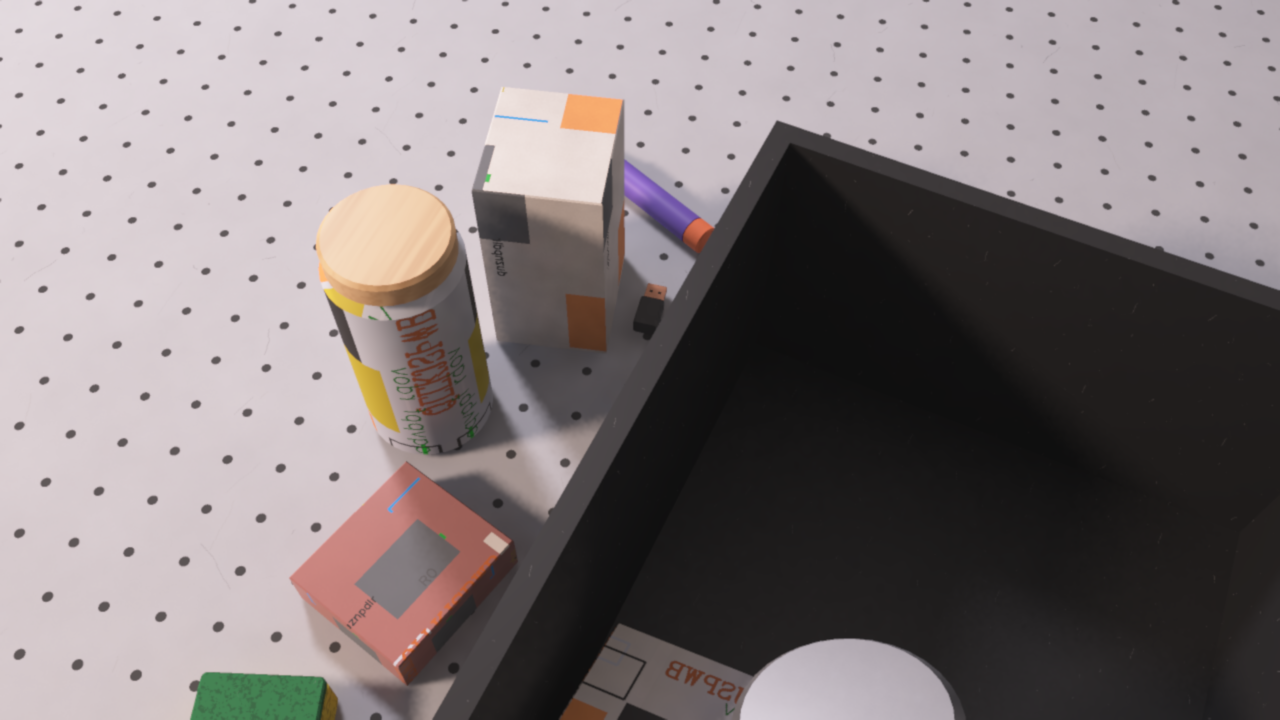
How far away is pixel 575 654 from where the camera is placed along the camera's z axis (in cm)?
51.3

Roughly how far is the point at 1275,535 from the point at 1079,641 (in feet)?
0.347

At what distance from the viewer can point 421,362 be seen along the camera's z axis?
0.551 m

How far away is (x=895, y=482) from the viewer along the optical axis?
0.620 m

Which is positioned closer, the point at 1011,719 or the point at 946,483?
the point at 1011,719

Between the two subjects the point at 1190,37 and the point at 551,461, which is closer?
the point at 551,461

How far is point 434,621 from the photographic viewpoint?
1.801 ft

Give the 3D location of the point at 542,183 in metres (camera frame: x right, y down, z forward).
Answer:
(-0.048, -0.088, 0.565)

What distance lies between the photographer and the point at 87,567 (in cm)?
59.2

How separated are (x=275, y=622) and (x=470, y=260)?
0.811 ft

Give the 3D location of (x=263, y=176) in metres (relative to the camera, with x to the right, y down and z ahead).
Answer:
(-0.246, -0.120, 0.743)

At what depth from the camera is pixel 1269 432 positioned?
0.538 metres

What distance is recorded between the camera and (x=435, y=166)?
2.459 ft

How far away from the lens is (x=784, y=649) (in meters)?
0.568

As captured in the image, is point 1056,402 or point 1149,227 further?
point 1149,227

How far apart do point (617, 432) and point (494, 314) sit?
0.226m

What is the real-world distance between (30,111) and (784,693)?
65.4cm
